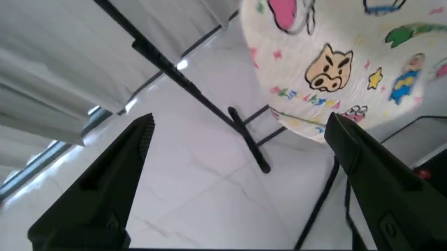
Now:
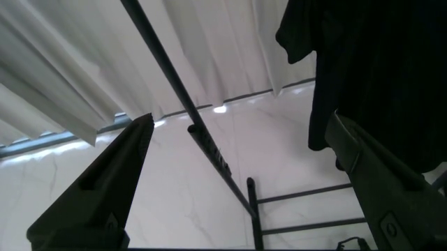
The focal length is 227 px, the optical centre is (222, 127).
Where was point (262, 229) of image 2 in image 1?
[256, 142]
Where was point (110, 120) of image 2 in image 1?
[86, 118]
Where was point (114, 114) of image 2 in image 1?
[88, 111]
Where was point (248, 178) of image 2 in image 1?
[229, 108]
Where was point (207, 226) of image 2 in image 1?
[209, 163]
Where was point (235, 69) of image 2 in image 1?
[178, 18]
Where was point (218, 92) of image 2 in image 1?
[172, 47]
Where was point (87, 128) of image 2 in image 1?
[70, 134]
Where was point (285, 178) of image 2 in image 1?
[260, 94]
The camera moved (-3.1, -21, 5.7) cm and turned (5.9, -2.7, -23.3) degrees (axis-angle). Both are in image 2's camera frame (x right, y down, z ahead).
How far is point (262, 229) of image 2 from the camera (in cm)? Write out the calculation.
Same point in image 1: (256, 142)
Lens distortion: small
With the camera's turn undone = (256, 142) rotated by (-5.9, 2.7, 23.3) degrees = (254, 180)
Disparity in y = 180 - 229 = -49 px
Pixels from centre = 180 - 127 = 53 px
Depth = (focal length · move down - pixels from centre · move ahead) / disparity = (227 · (-21) - 53 · 5.7) / (-49) = (-4767 - 302.1) / (-49) = -5069.1 / (-49) = 103.5 cm
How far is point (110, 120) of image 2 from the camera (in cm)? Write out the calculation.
Same point in image 1: (86, 118)
Lens distortion: small
With the camera's turn undone = (86, 118) rotated by (-5.9, 2.7, 23.3) degrees = (111, 92)
Disparity in y = 92 - 120 = -28 px
Pixels from centre = 92 - 127 = -35 px
Depth = (focal length · move down - pixels from centre · move ahead) / disparity = (227 · (-21) - (-35) · 5.7) / (-28) = (-4767 - (-199.5)) / (-28) = -4567.5 / (-28) = 163.1 cm
